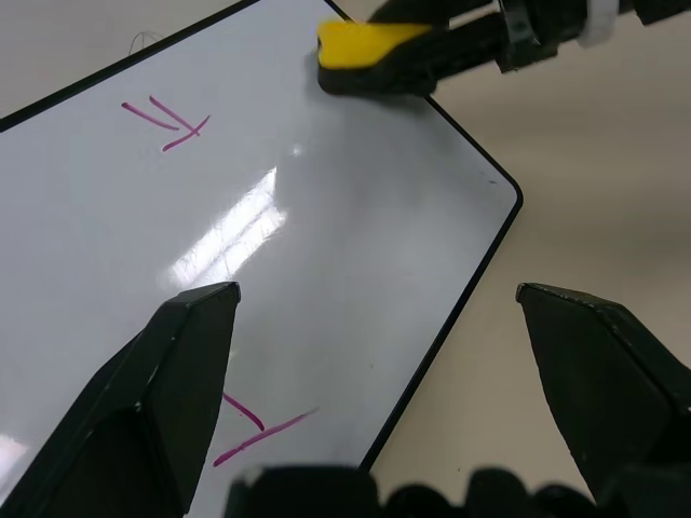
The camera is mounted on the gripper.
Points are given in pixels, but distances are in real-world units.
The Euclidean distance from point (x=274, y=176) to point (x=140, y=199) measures 6.1 cm.
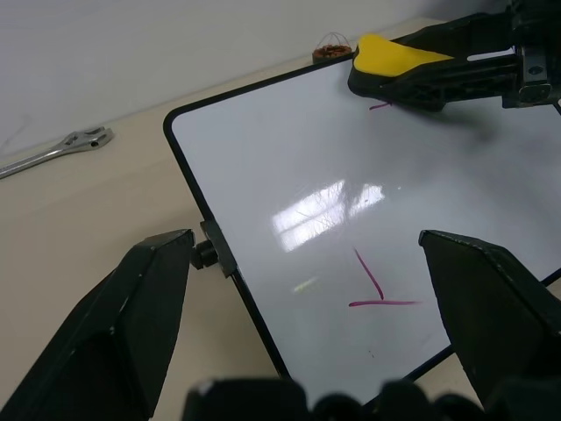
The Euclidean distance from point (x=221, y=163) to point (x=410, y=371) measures 16.1 cm.
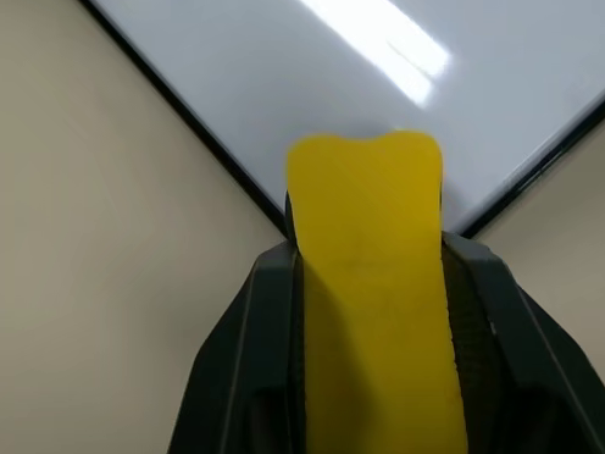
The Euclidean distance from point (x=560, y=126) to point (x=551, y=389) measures 7.4 cm.
